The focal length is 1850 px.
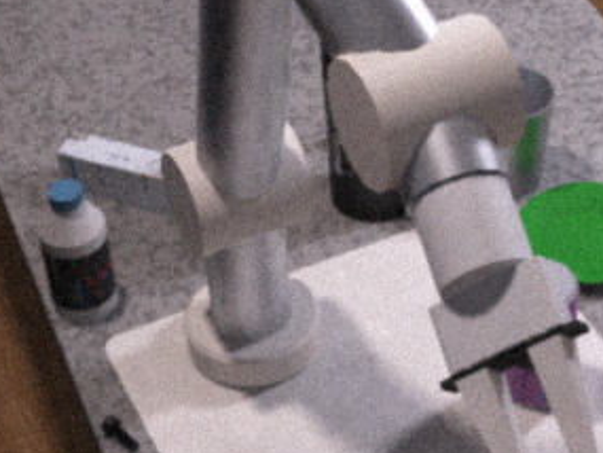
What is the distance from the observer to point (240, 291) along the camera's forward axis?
1.60 m

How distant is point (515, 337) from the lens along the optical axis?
113.6 centimetres

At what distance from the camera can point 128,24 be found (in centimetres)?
206.8

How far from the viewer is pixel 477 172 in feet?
3.82

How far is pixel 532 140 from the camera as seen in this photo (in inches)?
68.99

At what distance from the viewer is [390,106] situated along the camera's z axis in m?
1.16

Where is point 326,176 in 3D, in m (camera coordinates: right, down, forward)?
(0.025, -0.050, 1.851)

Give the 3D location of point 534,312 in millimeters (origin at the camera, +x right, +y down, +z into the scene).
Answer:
(143, 53, 1133)

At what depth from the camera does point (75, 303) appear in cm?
170.3

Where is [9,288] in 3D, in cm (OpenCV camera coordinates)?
(-41.9, 8.9, 270.4)

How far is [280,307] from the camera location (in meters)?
1.63

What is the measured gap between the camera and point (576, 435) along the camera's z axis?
111.1 cm
